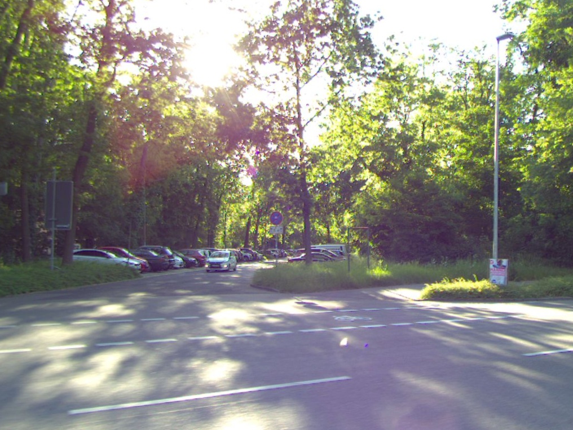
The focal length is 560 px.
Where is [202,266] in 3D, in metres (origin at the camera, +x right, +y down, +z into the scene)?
(-6.18, 3.66, 41.09)

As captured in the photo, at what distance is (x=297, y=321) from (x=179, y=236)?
70.7 metres

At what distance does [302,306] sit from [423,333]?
4924mm

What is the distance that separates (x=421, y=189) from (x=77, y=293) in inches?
892

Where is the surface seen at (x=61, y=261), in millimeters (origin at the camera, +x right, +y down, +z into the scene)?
(-10650, 2145, 26660)

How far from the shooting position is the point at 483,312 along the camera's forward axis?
12.3 m

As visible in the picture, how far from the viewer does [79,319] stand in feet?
35.5

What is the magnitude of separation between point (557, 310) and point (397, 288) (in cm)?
765

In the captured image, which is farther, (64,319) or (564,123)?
(564,123)

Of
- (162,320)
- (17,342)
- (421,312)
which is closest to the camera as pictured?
(17,342)

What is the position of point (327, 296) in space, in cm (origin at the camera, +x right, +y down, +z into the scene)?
(125, 242, 1694)

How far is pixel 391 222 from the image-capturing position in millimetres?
33987

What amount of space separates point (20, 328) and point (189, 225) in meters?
62.6

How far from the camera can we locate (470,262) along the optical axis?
27.2 m

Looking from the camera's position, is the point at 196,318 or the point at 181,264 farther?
the point at 181,264

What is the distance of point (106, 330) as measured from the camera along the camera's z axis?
943 cm

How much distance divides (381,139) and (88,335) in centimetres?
3598

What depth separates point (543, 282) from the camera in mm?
18728

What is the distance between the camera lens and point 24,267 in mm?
22115

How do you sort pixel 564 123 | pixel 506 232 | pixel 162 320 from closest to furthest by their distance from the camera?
pixel 162 320, pixel 564 123, pixel 506 232

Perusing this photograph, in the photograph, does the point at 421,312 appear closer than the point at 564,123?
Yes

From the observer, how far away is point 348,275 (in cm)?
2205

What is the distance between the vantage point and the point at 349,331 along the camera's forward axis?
30.6 ft
